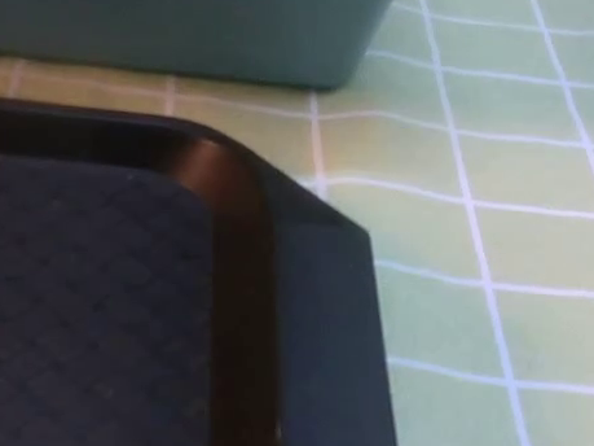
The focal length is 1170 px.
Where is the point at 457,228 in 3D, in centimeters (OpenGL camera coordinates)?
(4.8, -0.2, -35.3)

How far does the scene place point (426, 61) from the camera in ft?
1.406

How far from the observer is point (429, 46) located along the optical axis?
1.436 feet

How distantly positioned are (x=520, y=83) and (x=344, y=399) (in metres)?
0.195

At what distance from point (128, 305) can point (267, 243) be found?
40 millimetres

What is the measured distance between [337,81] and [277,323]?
5.49 inches

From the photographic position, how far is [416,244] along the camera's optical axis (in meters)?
0.345

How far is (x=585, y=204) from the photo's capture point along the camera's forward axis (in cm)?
37.1

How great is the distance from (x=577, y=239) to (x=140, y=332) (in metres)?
0.140

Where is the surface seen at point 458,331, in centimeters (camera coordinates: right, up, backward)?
(4.4, -2.9, -31.7)

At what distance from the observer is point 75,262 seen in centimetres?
31.5

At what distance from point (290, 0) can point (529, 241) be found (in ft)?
0.346

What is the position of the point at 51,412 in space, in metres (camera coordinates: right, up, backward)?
(-0.057, -0.044, -0.271)

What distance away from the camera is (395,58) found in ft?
1.401

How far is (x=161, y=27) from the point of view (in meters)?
0.382

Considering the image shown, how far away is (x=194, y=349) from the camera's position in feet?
0.967

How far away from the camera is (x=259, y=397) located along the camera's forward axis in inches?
10.77

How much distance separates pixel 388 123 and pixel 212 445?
15.7cm
